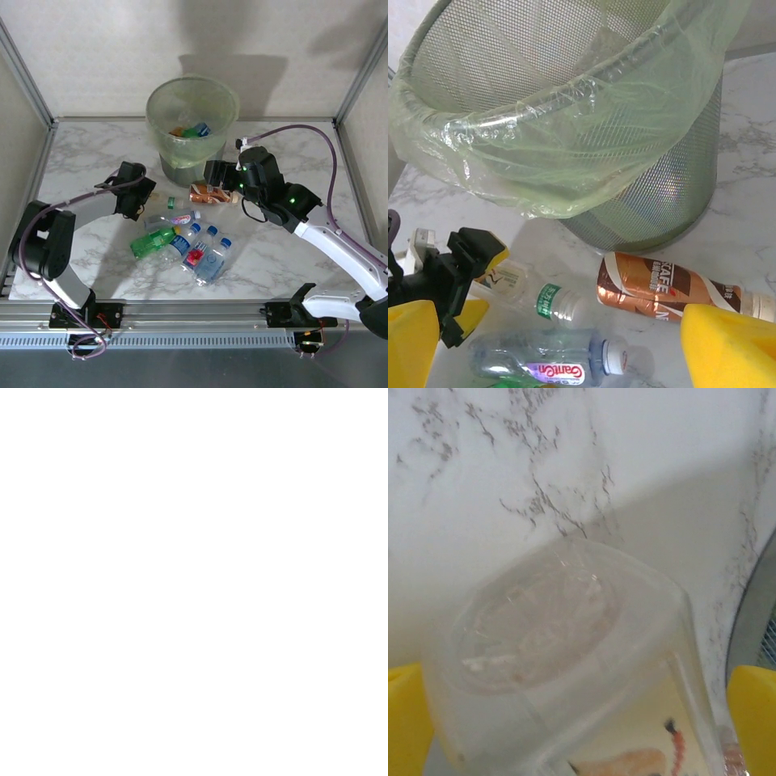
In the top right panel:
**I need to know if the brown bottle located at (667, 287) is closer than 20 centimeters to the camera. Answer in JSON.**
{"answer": false}

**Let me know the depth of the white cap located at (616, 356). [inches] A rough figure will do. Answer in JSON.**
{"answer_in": 12}

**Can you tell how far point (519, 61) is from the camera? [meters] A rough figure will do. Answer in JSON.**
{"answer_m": 0.37}

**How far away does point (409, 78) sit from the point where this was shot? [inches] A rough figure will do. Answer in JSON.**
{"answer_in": 10}

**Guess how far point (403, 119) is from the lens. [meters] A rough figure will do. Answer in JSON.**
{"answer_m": 0.20}

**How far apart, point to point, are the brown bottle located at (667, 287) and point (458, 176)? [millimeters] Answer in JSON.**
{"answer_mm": 220}

